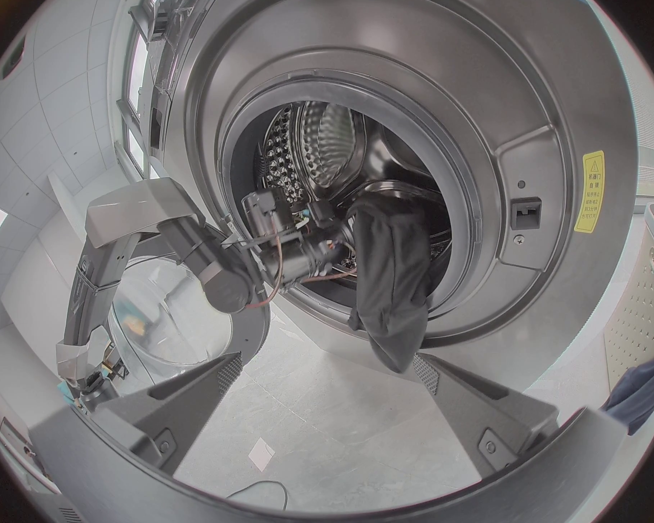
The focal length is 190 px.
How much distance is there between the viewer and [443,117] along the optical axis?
3.14 inches

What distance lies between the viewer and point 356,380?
44.7 cm

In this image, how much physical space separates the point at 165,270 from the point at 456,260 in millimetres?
433

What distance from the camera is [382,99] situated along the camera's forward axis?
88 millimetres

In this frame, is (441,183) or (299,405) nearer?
(441,183)

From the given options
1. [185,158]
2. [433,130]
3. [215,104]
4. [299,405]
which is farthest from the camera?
[299,405]

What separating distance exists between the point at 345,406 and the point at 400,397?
138 mm

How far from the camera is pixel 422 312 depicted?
0.192m

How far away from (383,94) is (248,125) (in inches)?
5.00

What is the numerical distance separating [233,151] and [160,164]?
24.6cm

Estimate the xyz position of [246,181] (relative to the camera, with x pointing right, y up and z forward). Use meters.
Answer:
(-0.119, 0.118, 0.250)

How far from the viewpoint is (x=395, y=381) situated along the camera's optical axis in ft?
1.331

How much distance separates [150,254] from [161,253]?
22 mm

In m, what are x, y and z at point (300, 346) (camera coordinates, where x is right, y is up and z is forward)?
(-0.092, -0.295, 0.614)

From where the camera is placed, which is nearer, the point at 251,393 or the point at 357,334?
the point at 357,334

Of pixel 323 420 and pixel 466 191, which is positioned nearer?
pixel 466 191

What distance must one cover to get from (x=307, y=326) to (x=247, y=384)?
344mm

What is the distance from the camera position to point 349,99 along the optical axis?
9.5cm

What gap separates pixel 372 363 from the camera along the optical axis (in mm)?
431

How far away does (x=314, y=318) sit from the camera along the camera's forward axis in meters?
0.412

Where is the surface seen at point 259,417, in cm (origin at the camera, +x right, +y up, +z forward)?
(-19.4, -45.9, 43.0)

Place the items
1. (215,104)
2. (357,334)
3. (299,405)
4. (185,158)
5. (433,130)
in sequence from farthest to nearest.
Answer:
1. (299,405)
2. (357,334)
3. (185,158)
4. (215,104)
5. (433,130)

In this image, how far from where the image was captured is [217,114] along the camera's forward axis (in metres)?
0.153
